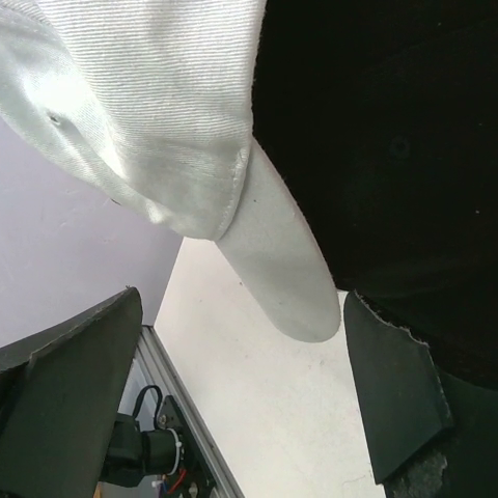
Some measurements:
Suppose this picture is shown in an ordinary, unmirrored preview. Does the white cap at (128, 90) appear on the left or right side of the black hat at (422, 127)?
left

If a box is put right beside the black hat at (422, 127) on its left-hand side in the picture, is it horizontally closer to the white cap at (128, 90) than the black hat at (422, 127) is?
yes

